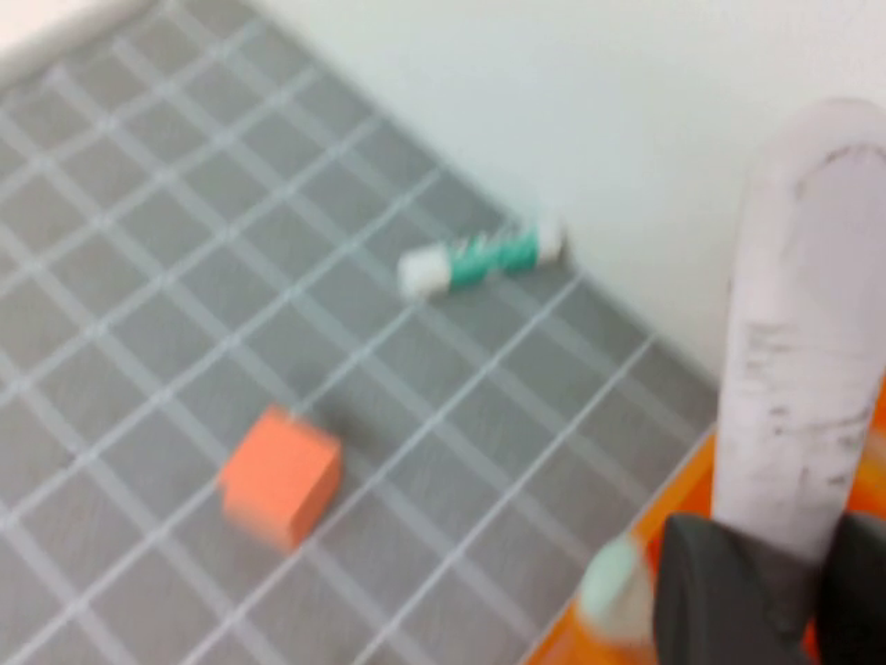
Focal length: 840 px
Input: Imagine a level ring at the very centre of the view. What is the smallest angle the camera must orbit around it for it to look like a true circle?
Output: around 30°
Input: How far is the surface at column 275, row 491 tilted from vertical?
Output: around 82°
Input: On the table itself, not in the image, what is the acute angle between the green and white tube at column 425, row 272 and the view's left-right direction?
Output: around 16°
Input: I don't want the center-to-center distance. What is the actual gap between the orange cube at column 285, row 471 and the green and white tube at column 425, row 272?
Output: around 10.0 centimeters
